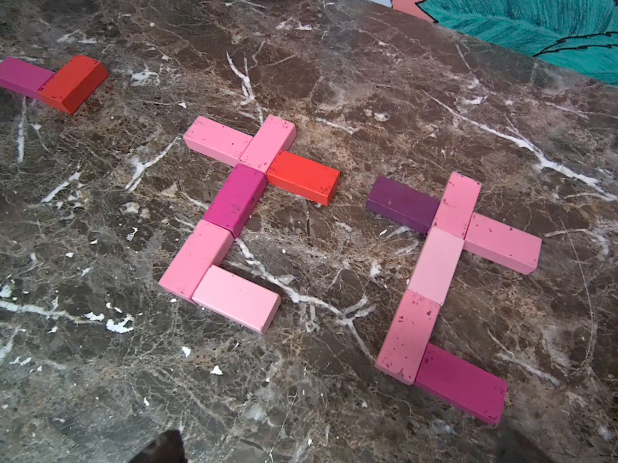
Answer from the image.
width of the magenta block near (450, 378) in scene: 31 mm
